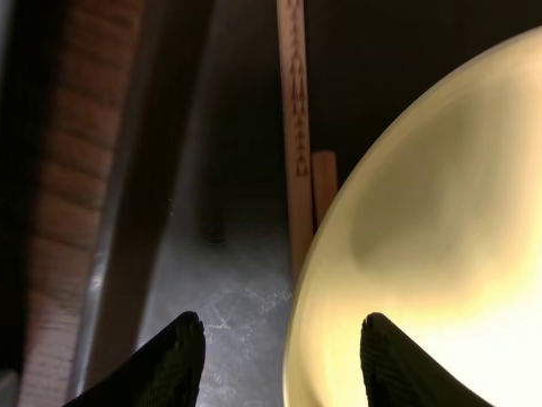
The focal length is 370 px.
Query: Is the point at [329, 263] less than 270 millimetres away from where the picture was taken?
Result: yes
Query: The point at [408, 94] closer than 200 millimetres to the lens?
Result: yes
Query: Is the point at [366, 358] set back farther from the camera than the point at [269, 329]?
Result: no
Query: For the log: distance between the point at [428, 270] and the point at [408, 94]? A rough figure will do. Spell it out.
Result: fifty-six millimetres
